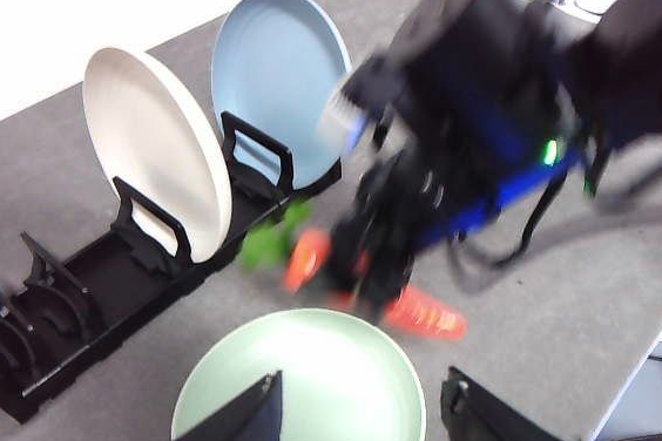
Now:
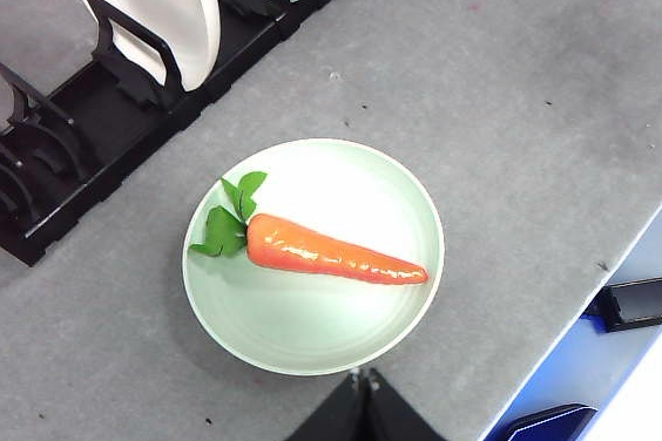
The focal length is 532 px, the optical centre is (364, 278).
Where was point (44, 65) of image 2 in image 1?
[64, 231]
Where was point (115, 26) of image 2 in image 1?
[135, 204]
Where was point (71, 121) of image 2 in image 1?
[84, 290]
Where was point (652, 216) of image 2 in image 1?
[622, 389]
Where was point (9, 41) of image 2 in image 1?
[35, 208]
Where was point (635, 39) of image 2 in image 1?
[593, 229]
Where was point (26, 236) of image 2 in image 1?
[23, 395]
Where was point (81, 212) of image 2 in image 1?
[79, 371]
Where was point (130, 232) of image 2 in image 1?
[125, 392]
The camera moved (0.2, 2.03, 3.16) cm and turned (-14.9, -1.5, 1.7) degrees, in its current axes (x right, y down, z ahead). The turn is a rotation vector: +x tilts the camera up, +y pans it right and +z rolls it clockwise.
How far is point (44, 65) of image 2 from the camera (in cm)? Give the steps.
Match in image 1: (64, 231)
Lens distortion: small
Corrected for the turn = (64, 231) rotated by (14.9, 1.5, -1.7) degrees = (62, 96)
Disparity in y = 96 - 65 = 31 px
Pixels from centre = 96 - 278 = -182 px
Depth = (focal length * move down - pixels from centre * move ahead) / disparity = (532 * 2.03 - (-182) * 3.16) / 31 = (1079.96 - (-575.12)) / 31 = 1655.08 / 31 = 53.4 cm
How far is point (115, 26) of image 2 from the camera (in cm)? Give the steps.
Match in image 1: (135, 204)
Lens distortion: small
Corrected for the turn = (135, 204) rotated by (14.9, 1.5, -1.7) degrees = (131, 63)
Disparity in y = 63 - 26 = 37 px
Pixels from centre = 63 - 278 = -215 px
Depth = (focal length * move down - pixels from centre * move ahead) / disparity = (532 * 2.03 - (-215) * 3.16) / 37 = (1079.96 - (-679.4)) / 37 = 1759.36 / 37 = 47.6 cm
